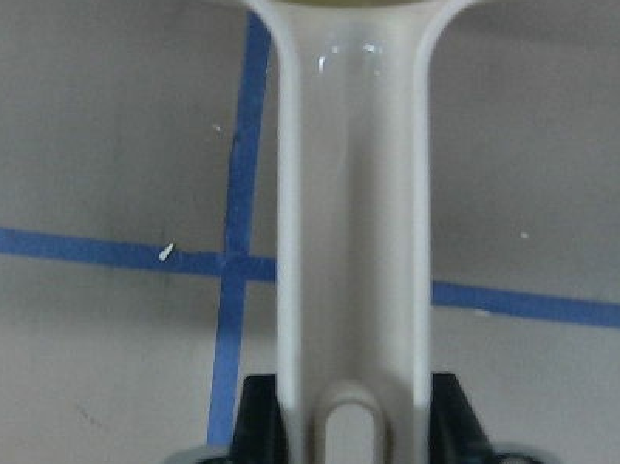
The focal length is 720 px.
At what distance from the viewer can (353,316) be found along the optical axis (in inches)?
6.31

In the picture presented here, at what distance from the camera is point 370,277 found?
0.160 m

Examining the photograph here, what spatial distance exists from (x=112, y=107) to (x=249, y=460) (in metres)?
0.214

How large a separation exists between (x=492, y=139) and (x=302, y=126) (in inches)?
5.96

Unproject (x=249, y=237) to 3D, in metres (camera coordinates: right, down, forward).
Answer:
(-0.025, 0.002, 0.293)

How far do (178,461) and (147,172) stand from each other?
196mm

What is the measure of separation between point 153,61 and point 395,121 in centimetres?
16.1

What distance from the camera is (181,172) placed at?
0.293 m

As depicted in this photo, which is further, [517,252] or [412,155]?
[517,252]

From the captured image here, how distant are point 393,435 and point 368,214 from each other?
0.049m

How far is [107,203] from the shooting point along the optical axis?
0.960 feet

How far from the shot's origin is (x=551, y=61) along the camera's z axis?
0.294 meters

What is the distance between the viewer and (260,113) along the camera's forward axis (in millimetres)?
293

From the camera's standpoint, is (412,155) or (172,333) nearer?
(412,155)

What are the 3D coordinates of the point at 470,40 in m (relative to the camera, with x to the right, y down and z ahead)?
(0.065, -0.077, 0.294)

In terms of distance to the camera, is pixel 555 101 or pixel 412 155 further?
pixel 555 101

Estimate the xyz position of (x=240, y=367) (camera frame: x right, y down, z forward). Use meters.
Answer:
(-0.029, 0.056, 0.293)

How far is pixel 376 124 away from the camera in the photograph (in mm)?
164

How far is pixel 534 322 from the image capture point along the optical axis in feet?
0.966

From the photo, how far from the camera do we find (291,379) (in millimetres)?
145

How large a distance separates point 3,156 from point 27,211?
2.4 cm
